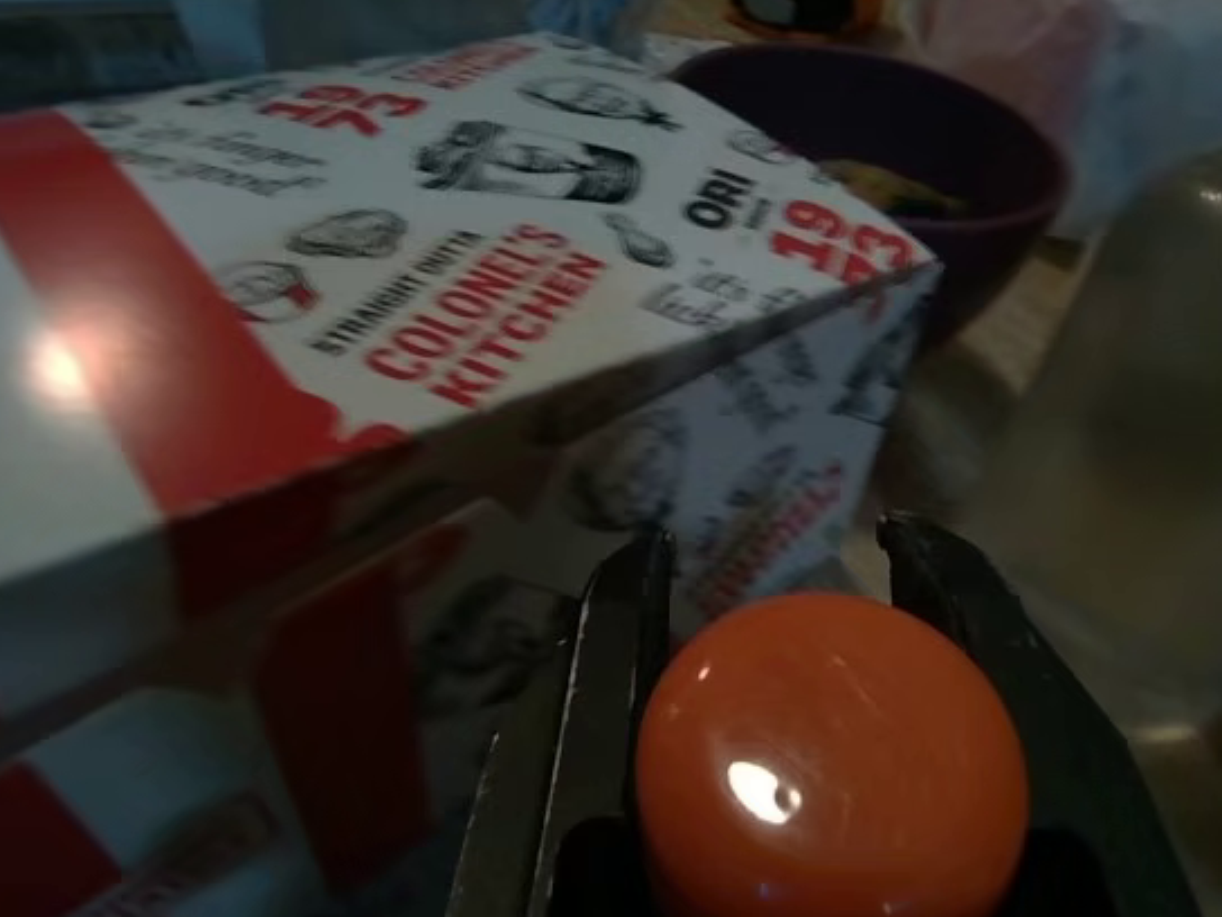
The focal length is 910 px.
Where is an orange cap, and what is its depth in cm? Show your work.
Location: (834, 769)
Edge pixels: (636, 774), (1023, 774)
Size in the image = 1023 - 636 = 387 px
Actual size ≈ 2.6 cm
Distance = focal length * actual size / size in the image = 910 * 2.6 / 387 = 6.1 cm
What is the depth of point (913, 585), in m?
0.091
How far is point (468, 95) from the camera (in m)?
0.172
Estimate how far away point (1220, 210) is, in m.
0.155
